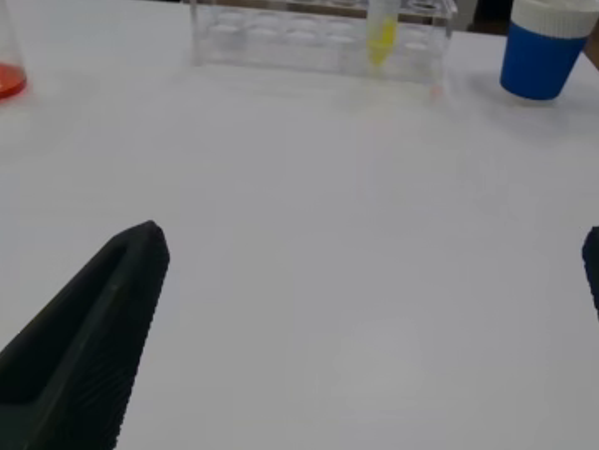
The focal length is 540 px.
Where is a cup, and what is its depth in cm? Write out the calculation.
Location: (551, 20)
Edges: (507, 36), (581, 48)
Apparent size = sqrt((581 - 507)^2 + (48 - 36)^2) = 75 px
Physical size ≈ 6.4 cm
Distance = focal length * physical size / apparent size = 540 * 6.4 / 75 = 46.1 cm
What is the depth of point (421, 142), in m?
0.44
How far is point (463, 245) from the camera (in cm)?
35.2
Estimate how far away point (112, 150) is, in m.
0.40
